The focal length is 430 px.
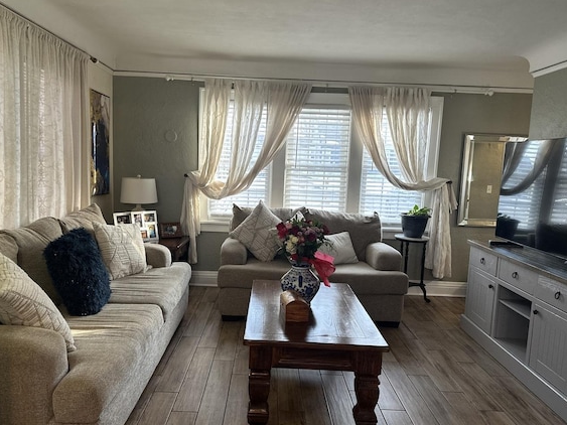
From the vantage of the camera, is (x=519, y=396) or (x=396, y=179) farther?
(x=396, y=179)

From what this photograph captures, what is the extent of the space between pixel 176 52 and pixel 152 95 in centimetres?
56

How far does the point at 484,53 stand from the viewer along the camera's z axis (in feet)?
13.2

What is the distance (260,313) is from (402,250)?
103 inches

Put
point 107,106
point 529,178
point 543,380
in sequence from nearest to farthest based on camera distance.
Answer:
point 543,380 → point 529,178 → point 107,106

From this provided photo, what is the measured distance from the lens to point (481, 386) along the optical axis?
2968 millimetres

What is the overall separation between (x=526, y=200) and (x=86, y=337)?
3.32 metres

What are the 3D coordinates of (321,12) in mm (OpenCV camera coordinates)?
(276, -1447, 3097)

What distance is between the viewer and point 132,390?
2280 millimetres

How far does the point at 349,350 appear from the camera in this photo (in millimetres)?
2390

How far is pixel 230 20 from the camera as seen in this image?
11.0 feet

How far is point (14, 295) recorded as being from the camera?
189cm

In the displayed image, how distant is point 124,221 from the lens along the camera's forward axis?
4261mm

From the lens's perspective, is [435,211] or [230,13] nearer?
[230,13]

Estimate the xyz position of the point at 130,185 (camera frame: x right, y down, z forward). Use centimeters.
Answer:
(-158, -27, 435)

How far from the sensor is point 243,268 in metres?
3.89

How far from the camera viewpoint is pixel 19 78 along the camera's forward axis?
2722mm

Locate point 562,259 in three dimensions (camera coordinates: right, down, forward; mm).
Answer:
(2034, 342, 3158)

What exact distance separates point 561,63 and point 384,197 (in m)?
2.07

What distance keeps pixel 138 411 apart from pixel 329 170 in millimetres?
3246

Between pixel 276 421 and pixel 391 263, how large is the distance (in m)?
2.04

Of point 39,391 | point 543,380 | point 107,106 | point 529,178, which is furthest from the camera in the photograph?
point 107,106

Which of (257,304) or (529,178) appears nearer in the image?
(257,304)
